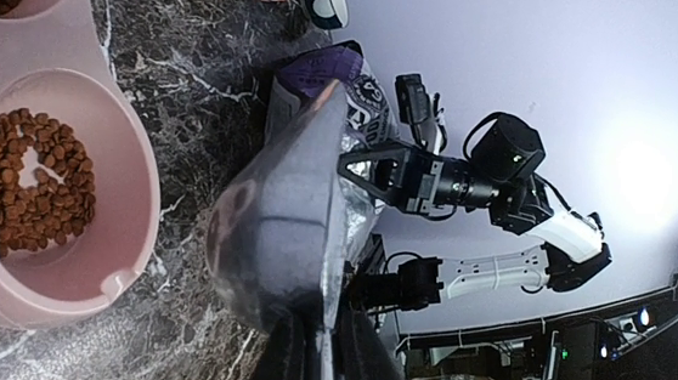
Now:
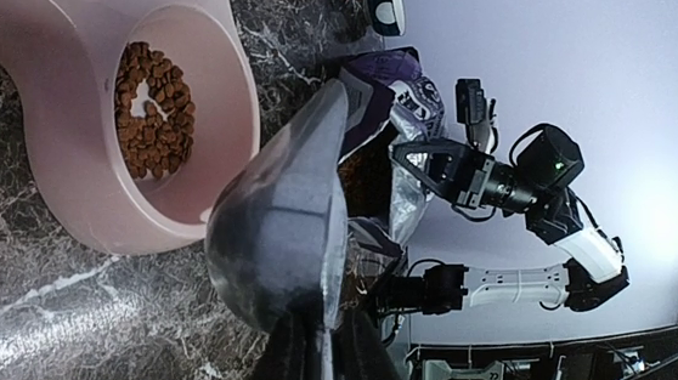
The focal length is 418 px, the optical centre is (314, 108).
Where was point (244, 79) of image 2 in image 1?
[132, 129]
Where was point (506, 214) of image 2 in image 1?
[468, 210]
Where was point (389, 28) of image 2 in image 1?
[330, 21]
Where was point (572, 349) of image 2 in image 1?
[565, 322]
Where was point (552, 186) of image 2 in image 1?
[512, 178]
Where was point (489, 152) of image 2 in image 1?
[437, 152]
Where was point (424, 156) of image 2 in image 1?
[367, 163]
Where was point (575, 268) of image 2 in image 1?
[553, 250]
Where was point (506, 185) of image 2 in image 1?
[461, 183]
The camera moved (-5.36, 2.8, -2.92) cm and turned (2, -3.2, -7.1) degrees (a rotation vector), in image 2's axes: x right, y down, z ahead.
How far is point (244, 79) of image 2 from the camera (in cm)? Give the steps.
Match in image 1: (132, 129)
Lens distortion: too large to triangulate
Depth ~ 27.6 cm
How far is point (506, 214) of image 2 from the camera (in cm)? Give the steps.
Match in image 1: (468, 210)
Lens distortion: too large to triangulate
Depth ~ 51.7 cm
